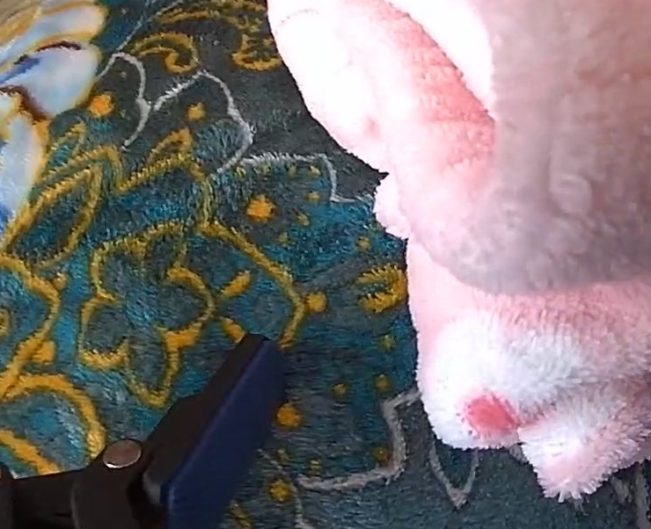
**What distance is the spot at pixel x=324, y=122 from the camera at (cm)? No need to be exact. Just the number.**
14

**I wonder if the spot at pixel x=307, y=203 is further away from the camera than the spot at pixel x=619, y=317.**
yes

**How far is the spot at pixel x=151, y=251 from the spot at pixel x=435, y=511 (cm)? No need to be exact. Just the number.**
8

